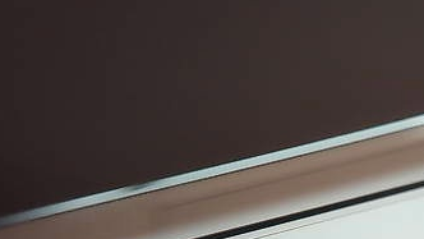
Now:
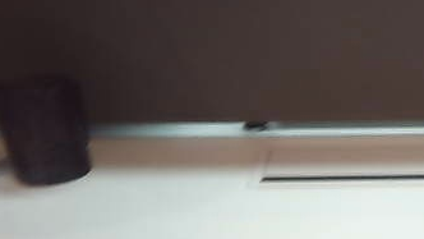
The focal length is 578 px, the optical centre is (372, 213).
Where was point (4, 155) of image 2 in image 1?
out of view
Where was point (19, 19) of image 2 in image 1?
out of view
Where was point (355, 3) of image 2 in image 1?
[199, 63]
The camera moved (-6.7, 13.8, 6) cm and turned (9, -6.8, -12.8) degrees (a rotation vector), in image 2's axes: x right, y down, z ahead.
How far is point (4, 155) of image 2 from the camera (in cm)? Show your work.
In image 1: out of view, so can't triangulate
Depth ≈ 66.4 cm
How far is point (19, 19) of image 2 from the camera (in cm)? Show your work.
In image 1: out of view, so can't triangulate
Depth ≈ 64.5 cm
